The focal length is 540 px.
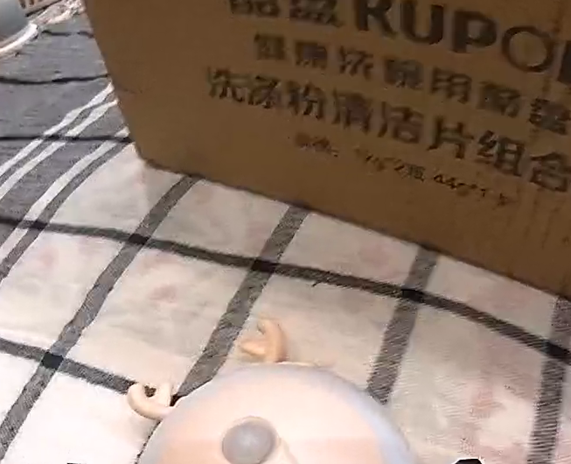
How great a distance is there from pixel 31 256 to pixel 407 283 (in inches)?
5.86

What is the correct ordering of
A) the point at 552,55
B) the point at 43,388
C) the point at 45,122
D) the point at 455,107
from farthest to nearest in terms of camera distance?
1. the point at 45,122
2. the point at 43,388
3. the point at 455,107
4. the point at 552,55

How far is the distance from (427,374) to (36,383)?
129 millimetres

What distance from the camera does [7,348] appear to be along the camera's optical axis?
0.17 meters

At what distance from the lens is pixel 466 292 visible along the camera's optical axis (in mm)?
173

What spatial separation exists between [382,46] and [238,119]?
0.214 feet

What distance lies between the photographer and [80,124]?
0.27m

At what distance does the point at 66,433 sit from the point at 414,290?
0.403 feet

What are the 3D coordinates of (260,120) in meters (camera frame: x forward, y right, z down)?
(0.179, -0.008, -0.038)

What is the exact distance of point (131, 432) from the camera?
14.9cm

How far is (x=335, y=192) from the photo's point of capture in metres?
0.19

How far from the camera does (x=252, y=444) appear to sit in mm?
111

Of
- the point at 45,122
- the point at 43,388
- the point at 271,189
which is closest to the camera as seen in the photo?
the point at 43,388

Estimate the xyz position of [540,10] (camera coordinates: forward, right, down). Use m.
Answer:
(0.105, 0.057, -0.052)

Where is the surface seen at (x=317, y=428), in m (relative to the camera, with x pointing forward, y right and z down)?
(0.113, 0.007, 0.043)

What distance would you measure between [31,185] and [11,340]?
9.1cm

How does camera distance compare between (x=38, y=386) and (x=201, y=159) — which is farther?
(x=201, y=159)

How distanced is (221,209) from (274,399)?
10.5 centimetres

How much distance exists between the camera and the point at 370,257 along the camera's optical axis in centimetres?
18.7

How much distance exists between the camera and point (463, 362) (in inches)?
6.11

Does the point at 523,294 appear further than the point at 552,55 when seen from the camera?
Yes

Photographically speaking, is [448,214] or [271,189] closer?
[448,214]

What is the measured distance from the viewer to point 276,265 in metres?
0.19
